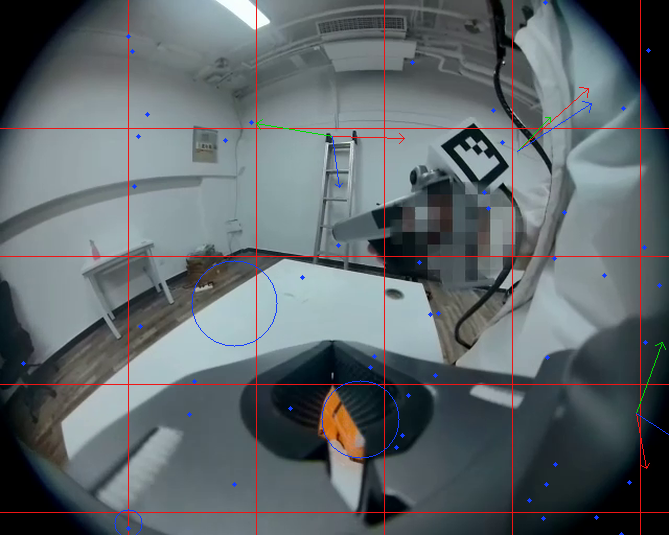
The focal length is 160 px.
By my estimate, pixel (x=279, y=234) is 2.35 m from the camera.
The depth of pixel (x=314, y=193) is 1.97 m.
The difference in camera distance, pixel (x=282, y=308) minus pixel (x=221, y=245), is -1.84 m.
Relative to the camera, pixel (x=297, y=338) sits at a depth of 0.31 m.
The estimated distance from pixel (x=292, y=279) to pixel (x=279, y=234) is 2.03 m.
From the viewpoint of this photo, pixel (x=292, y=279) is 0.52 m away.
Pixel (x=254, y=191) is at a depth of 2.19 m.
